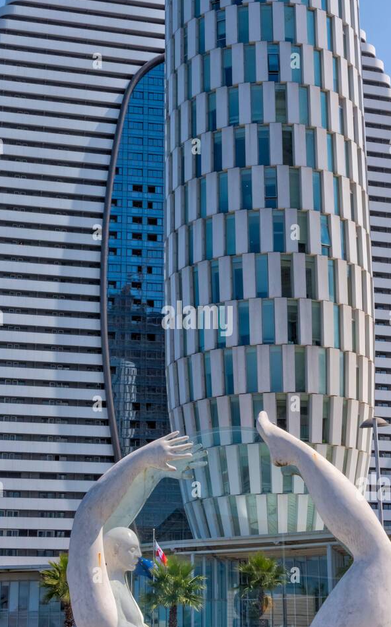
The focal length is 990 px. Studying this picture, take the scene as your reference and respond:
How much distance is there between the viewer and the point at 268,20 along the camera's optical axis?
226ft

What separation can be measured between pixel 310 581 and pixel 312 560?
1.14ft

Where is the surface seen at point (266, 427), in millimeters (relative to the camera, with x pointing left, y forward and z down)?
(-995, 13887, 1608)

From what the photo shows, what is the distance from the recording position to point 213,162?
2686 inches

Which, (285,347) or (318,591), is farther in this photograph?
(285,347)

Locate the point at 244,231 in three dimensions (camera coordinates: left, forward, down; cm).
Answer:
(-330, 6618, -549)

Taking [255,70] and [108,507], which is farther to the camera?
[255,70]

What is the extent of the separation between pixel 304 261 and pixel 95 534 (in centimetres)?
5328

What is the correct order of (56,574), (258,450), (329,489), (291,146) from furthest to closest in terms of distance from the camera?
(291,146)
(56,574)
(258,450)
(329,489)

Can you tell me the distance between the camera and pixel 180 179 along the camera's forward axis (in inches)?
2799

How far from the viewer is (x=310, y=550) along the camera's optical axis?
592 inches

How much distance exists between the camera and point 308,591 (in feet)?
47.3

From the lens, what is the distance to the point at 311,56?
69372 millimetres

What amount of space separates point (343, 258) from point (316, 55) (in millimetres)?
14564

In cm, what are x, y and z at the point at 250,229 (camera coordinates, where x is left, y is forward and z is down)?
(-369, 6612, -557)

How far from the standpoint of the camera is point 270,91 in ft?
223

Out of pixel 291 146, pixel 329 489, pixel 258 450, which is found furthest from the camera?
pixel 291 146

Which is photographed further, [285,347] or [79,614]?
[285,347]

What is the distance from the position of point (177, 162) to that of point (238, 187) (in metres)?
7.01

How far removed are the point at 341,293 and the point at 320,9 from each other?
798 inches

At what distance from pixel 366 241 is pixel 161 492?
2230 inches

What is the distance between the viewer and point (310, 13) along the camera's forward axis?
6973cm

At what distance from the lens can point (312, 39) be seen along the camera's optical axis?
6954 centimetres
